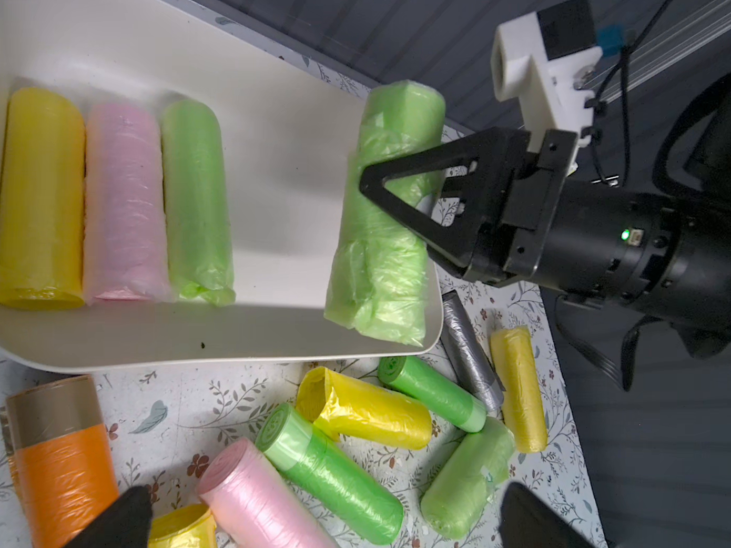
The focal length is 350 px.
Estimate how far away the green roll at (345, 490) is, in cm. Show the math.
True size ~ 14.8 cm
Edge pixels: (265, 422), (397, 534)
Size in pixels = sqrt((397 - 265)**2 + (534 - 422)**2) = 173 px
Distance from the camera = focal length * true size / size in pixels = 350 * 14.8 / 173 = 29.9 cm
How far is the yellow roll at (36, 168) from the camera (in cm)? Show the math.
True size ~ 13.3 cm
Edge pixels: (35, 309), (37, 88)
Size in pixels = sqrt((37 - 35)**2 + (309 - 88)**2) = 221 px
Distance from the camera = focal length * true size / size in pixels = 350 * 13.3 / 221 = 21.1 cm
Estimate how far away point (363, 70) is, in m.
0.546
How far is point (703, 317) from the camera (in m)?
0.166
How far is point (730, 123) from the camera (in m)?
0.138
